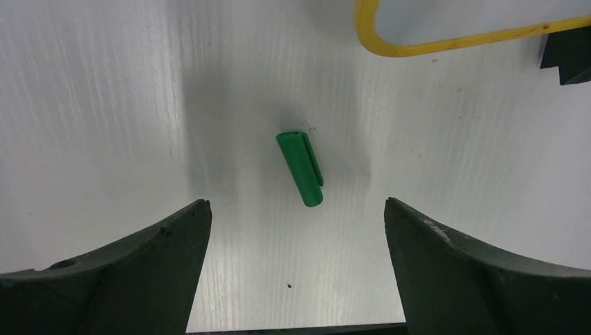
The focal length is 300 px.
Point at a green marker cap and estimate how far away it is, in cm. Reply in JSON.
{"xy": [292, 139], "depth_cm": 14.2}
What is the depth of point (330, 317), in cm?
20.7
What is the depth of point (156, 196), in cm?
15.7
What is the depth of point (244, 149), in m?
0.151
